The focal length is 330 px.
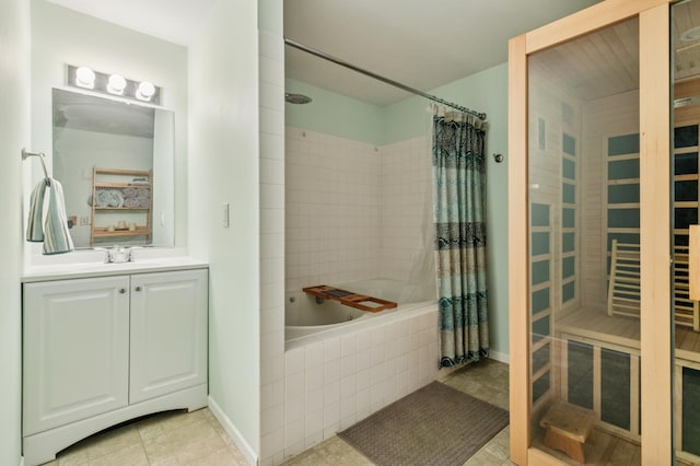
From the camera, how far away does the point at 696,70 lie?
1.16 meters

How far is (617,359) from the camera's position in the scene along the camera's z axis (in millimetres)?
1342

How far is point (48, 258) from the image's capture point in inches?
80.6

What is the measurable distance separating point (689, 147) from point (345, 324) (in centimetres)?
176

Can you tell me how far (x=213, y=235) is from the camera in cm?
209

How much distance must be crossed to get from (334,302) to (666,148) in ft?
7.84

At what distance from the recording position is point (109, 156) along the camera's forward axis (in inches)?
88.8

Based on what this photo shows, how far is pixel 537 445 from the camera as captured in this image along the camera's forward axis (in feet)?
5.04

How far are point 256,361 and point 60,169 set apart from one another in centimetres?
181

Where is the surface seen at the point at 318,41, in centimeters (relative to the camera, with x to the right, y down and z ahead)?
(-23, -143, 243)

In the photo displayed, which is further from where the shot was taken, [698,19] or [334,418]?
[334,418]

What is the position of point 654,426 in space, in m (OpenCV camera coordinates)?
(1.15, 0.73, 1.23)

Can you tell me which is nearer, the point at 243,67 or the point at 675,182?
the point at 675,182

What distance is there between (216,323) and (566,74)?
229 centimetres

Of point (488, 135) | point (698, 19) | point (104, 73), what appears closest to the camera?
point (698, 19)

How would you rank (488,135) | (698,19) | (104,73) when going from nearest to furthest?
(698,19), (104,73), (488,135)

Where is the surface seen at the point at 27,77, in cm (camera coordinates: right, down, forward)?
(-185, -90, 188)

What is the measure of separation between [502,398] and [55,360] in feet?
8.64

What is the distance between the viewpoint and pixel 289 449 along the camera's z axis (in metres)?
1.66

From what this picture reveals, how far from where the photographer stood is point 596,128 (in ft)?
4.54

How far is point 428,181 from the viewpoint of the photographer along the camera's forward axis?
103 inches

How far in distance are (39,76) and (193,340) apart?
1913 millimetres

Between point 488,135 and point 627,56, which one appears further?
point 488,135
